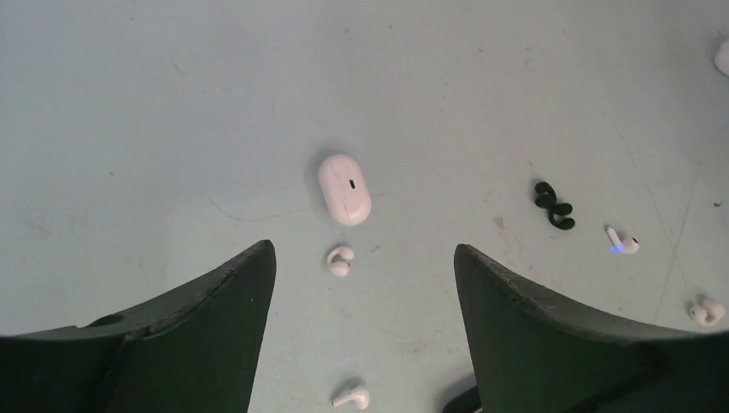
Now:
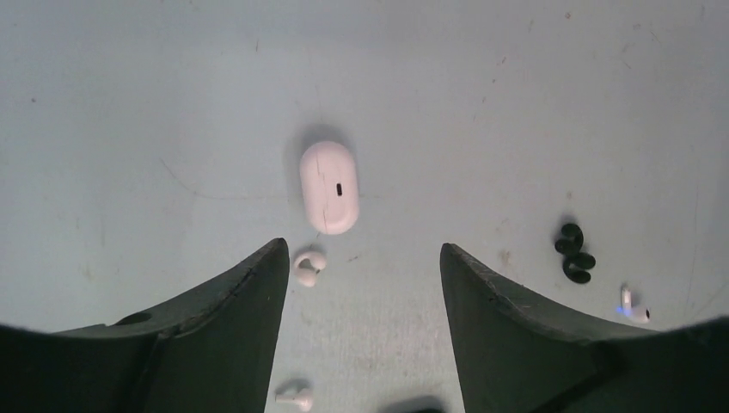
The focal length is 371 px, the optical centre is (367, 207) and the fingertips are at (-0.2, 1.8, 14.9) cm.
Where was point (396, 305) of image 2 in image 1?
[423, 283]
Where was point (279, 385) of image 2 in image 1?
[334, 388]
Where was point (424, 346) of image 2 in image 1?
[458, 318]
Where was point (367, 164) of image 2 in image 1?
[369, 169]
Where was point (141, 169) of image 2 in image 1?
[192, 209]
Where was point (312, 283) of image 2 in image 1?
[345, 275]
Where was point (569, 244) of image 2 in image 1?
[545, 197]
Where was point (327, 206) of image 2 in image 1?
[345, 198]
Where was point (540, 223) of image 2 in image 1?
[516, 189]
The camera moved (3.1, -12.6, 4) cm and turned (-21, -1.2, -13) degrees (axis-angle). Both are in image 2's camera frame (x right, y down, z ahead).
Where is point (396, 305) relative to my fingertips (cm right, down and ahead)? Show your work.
In image 1: (423, 283)
Lens distortion: small
Without the rotation = (423, 283) rotated by (21, 1.2, 13) degrees = (427, 158)
Disparity in y = 158 - 305 = -147 px
Pixels from centre = 158 - 207 = -49 px
Depth = (focal length × move down - pixels from centre × move ahead) / disparity = (371 × (-12.6) - (-49) × 4) / (-147) = (-4674.6 - (-196)) / (-147) = -4478.6 / (-147) = 30.5 cm
Right of the camera = (x - centre x) × depth / focal length = (396 - 367) × 30.5 / 371 = 2.4 cm
Down from the camera = (y - centre y) × depth / focal length = (305 - 207) × 30.5 / 371 = 8.1 cm
From the fingertips = (right, down, depth) - fingertips = (2.4, 8.1, 30.5) - (-0.2, 1.8, 14.9) = (2.6, 6.3, 15.6) cm
Between the fingers? no
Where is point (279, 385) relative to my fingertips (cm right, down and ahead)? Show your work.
In image 1: (334, 388)
Lens distortion: small
Without the rotation = (334, 388) rotated by (21, 1.2, 13) degrees = (323, 231)
Disparity in y = 231 - 385 = -154 px
Pixels from centre = 231 - 207 = 24 px
Depth = (focal length × move down - pixels from centre × move ahead) / disparity = (371 × (-12.6) - 24 × 4) / (-154) = (-4674.6 - 96) / (-154) = -4770.6 / (-154) = 31.0 cm
Right of the camera = (x - centre x) × depth / focal length = (279 - 367) × 31.0 / 371 = -7.4 cm
Down from the camera = (y - centre y) × depth / focal length = (385 - 207) × 31.0 / 371 = 14.9 cm
From the fingertips = (right, down, depth) - fingertips = (-7.4, 14.9, 31.0) - (-0.2, 1.8, 14.9) = (-7.2, 13.1, 16.1) cm
Between the fingers? no
